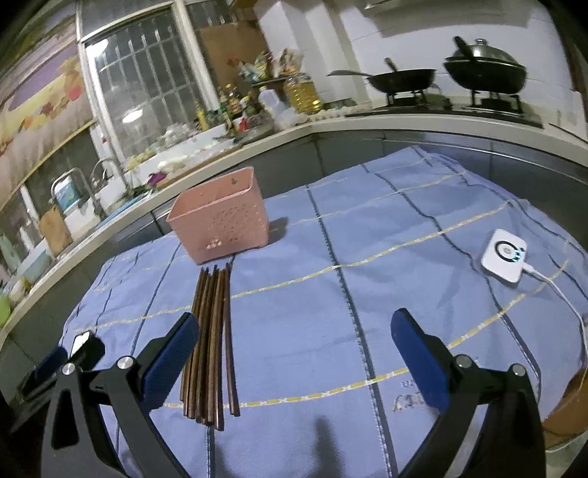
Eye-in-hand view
* **farthest of the spot at [215, 285] and the spot at [165, 143]:** the spot at [165, 143]
* **camera distance the spot at [220, 154] minus the spot at [297, 270]:** 55.0 centimetres
* **the spot at [117, 330] ↔ the spot at [215, 285] distance:** 22.0 centimetres
* **further back: the spot at [117, 330] or the spot at [180, 153]:** the spot at [180, 153]
* **depth reading for the spot at [451, 186]:** 37.3 centimetres
* **dist the spot at [451, 186] to the spot at [165, 143]:** 134.6 centimetres
